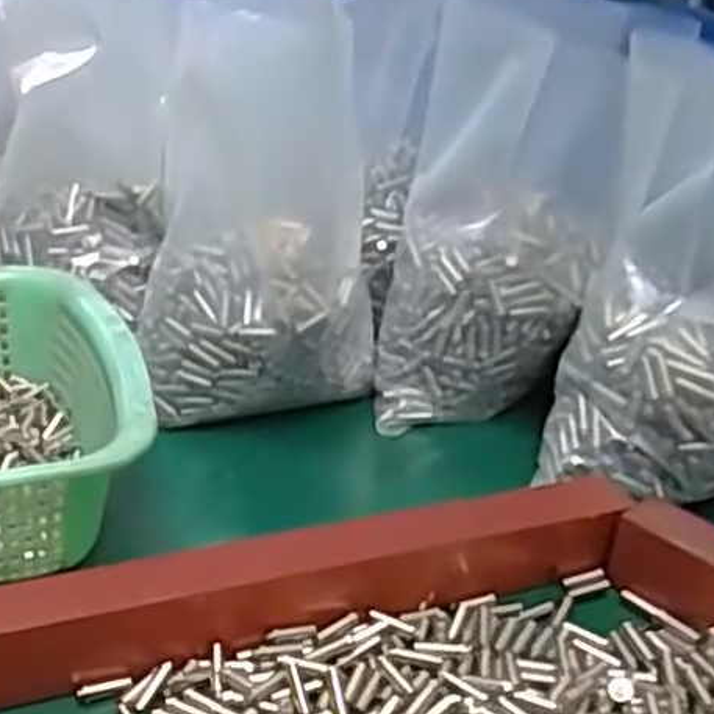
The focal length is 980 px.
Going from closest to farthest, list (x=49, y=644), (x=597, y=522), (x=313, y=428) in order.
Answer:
(x=49, y=644), (x=597, y=522), (x=313, y=428)

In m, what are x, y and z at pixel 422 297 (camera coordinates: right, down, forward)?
(0.033, -0.031, 0.550)

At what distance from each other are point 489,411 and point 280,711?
0.847 feet

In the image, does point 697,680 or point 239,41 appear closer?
point 697,680

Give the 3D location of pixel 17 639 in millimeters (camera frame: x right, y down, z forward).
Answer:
(-122, 102, 333)

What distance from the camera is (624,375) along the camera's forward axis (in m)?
0.489

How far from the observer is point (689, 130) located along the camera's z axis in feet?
1.493

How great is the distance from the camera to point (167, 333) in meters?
0.524

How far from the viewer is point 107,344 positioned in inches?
18.38

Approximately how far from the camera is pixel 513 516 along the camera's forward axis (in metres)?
0.424

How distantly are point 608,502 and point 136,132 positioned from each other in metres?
0.323

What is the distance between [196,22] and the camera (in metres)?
0.497

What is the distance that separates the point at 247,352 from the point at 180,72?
0.151 metres

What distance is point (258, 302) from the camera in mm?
507

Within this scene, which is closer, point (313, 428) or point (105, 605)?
point (105, 605)

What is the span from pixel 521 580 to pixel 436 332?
0.508 ft

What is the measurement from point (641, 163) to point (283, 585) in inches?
10.21

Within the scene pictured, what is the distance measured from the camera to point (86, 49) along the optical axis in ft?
1.682

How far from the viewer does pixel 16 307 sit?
1.725 feet

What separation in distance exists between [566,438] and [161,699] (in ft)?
0.810

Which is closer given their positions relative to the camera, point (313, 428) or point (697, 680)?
point (697, 680)

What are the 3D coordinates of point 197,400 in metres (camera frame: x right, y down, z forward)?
(-0.089, 0.024, 0.531)

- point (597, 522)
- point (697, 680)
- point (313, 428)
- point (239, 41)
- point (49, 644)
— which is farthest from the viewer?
point (313, 428)
